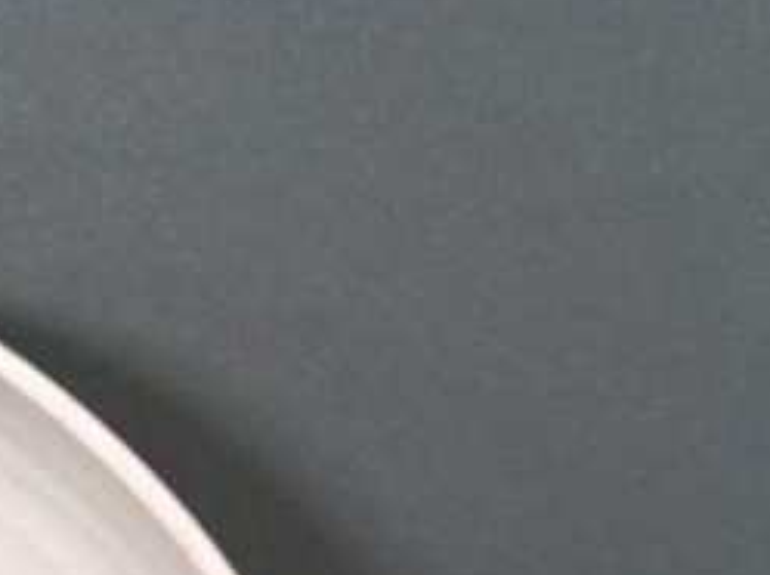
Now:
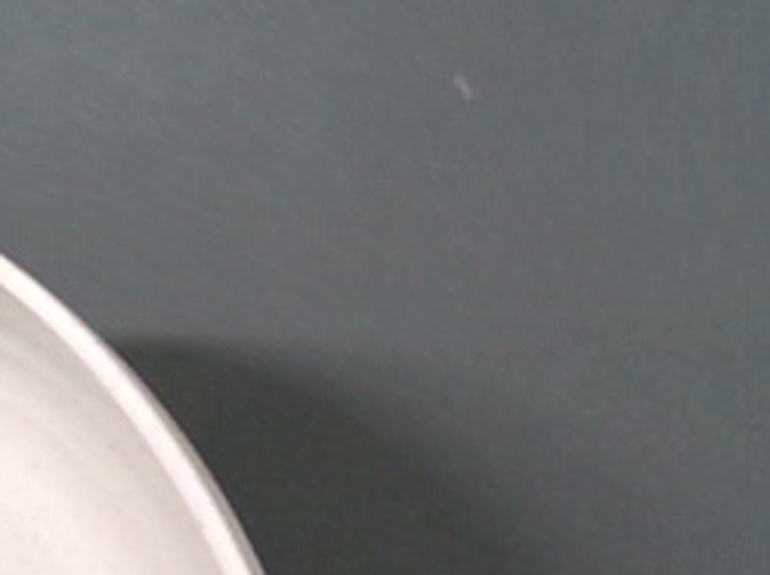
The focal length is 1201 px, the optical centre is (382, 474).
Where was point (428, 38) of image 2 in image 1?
out of view
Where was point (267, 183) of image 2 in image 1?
out of view
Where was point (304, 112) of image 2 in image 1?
out of view
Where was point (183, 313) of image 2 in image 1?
out of view
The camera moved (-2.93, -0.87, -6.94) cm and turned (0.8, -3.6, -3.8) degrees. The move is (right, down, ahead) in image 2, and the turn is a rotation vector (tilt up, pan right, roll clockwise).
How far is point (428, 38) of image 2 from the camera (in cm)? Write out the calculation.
In image 1: out of view, so can't triangulate
Depth ≈ 23.0 cm
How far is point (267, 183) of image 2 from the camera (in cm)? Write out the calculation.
In image 1: out of view, so can't triangulate
Depth ≈ 23.8 cm
